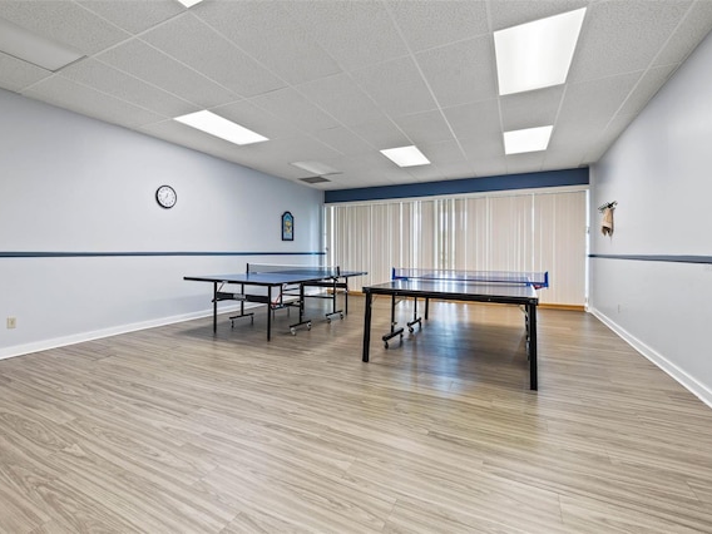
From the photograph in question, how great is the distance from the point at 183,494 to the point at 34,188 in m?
3.77

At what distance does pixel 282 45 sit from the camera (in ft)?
8.31

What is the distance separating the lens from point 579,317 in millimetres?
5473

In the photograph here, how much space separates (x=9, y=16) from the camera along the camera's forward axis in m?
2.19

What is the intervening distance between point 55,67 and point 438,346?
4454mm

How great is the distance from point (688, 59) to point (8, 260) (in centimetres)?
627

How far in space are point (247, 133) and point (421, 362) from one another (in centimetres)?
366

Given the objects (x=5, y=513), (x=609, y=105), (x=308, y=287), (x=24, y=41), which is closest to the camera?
(x=5, y=513)

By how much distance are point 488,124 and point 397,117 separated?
114 cm

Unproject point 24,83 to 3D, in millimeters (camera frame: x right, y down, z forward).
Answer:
(-3137, -1735, 3084)

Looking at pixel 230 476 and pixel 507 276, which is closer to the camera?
pixel 230 476

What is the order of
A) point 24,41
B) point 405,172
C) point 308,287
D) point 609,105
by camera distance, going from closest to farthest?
point 24,41, point 609,105, point 405,172, point 308,287

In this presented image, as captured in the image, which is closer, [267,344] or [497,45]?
[497,45]

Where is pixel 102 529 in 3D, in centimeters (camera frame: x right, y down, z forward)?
(-95, 98, 122)

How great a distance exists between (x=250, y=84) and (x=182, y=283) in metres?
3.19

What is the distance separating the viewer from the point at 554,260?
21.1 ft

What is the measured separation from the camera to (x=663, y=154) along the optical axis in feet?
10.1

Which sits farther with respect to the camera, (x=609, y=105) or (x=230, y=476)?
(x=609, y=105)

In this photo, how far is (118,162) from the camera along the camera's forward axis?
165 inches

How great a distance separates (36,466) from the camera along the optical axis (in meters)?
1.57

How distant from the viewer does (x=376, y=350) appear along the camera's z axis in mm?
3578

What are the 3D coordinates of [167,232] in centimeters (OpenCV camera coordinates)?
(-275, -50, 481)

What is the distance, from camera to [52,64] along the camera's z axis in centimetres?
278
